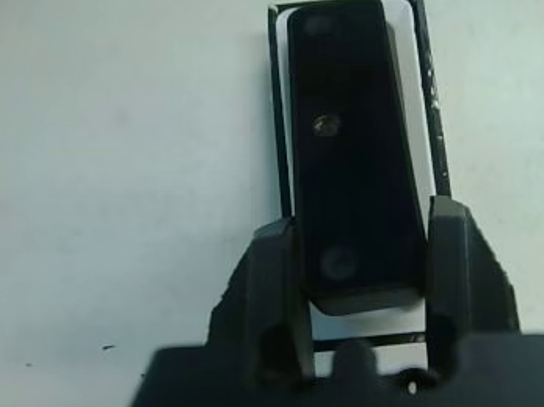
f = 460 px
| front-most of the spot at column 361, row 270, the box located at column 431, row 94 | The spot at column 361, row 270 |
